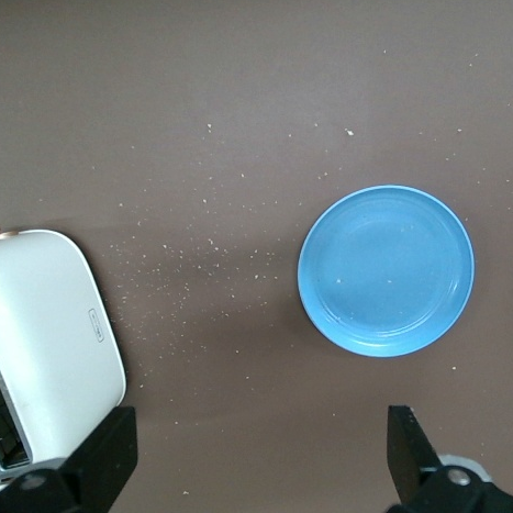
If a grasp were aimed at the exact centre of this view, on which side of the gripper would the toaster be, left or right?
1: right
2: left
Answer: 2
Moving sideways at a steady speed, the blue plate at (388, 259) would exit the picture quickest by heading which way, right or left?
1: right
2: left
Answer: 1
